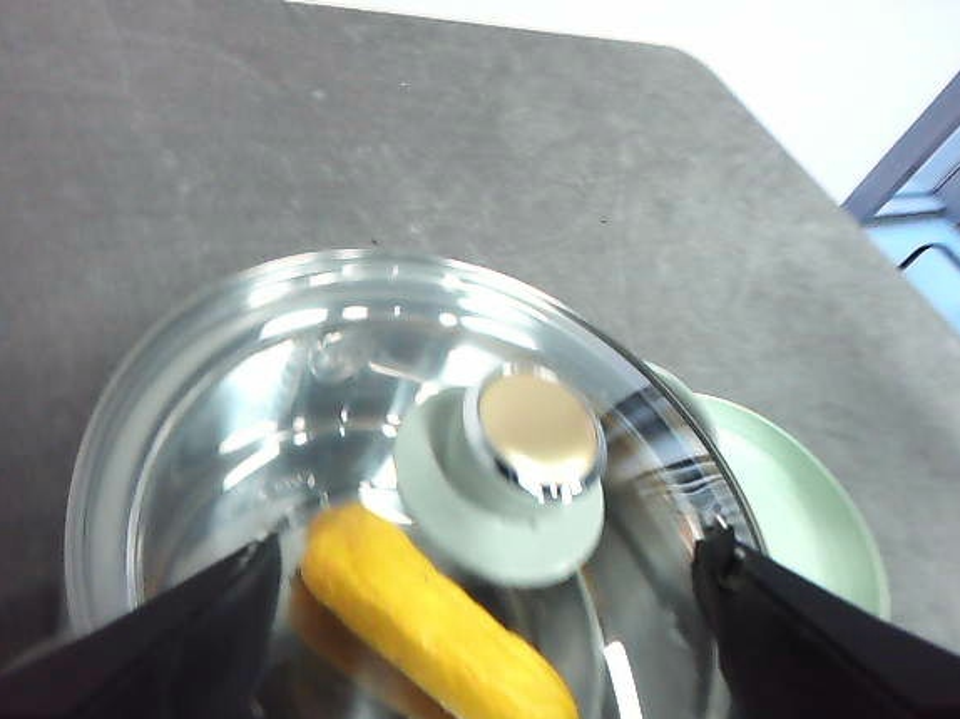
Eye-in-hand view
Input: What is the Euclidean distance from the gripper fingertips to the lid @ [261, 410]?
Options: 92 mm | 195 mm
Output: 195 mm
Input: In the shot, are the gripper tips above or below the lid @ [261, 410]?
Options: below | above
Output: below
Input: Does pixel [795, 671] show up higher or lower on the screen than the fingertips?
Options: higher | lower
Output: lower
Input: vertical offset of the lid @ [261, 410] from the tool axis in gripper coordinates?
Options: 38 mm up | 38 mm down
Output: 38 mm down
